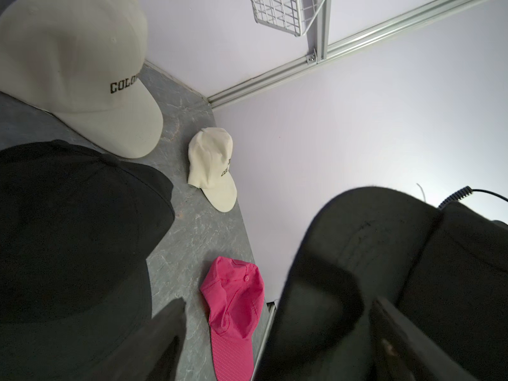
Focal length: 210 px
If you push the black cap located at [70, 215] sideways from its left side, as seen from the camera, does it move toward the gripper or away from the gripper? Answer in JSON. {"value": "toward the gripper"}
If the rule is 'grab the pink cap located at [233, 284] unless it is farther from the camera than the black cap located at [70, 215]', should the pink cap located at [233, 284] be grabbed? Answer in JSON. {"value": "no"}
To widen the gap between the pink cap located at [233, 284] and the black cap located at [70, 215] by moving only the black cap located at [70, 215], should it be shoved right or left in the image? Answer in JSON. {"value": "left"}
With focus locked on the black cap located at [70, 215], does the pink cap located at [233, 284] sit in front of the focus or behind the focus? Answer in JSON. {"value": "behind the focus"}
